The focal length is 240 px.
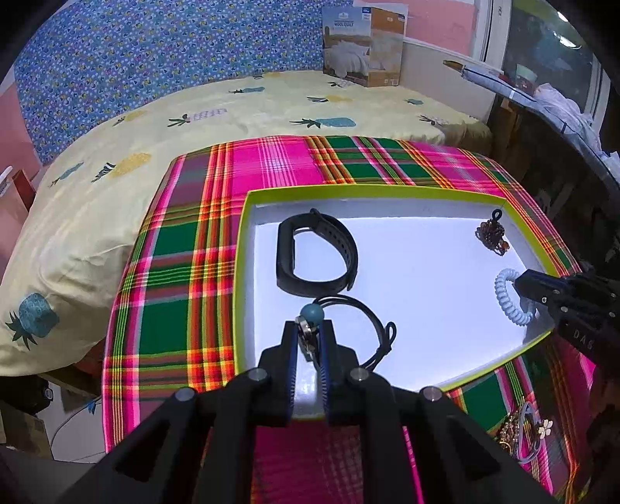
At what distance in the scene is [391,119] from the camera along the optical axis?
61.6 cm

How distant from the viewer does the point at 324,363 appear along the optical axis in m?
0.08

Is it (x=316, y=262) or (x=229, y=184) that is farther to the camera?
(x=229, y=184)

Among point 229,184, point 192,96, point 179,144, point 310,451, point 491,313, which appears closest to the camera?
point 310,451

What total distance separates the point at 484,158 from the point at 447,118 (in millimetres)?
657

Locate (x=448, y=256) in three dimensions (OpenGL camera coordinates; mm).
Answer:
(122, 9, -179)

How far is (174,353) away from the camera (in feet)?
0.40

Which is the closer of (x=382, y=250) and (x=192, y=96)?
(x=382, y=250)

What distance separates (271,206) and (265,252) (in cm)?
3.6

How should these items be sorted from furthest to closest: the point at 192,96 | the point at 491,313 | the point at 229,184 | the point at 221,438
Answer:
the point at 192,96
the point at 229,184
the point at 491,313
the point at 221,438

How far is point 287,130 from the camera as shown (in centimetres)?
48.6

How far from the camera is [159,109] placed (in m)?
0.69

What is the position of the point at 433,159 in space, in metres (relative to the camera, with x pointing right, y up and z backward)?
(0.188, 0.159, -0.294)

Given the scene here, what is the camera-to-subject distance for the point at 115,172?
1.287 feet

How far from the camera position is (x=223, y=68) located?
85.6 centimetres

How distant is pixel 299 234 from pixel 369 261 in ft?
0.19

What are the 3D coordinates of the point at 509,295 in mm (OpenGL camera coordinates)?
(181, -26, -155)

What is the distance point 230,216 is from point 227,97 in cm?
88.1

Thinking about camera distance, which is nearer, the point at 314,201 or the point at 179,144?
the point at 314,201

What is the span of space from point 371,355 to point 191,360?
10.6 cm

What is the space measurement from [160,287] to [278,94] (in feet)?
2.99

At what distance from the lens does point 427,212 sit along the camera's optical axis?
0.20 metres

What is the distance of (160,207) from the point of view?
0.20 metres
